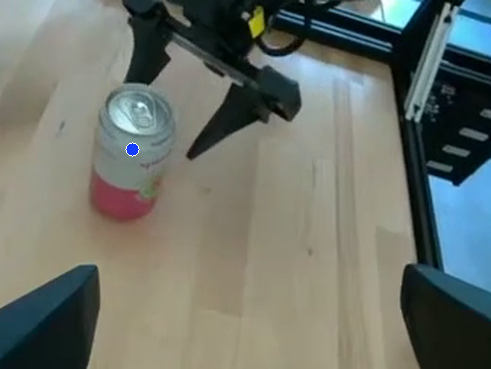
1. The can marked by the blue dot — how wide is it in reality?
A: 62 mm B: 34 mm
A
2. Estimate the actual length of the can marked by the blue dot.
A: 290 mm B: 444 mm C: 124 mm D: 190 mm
C
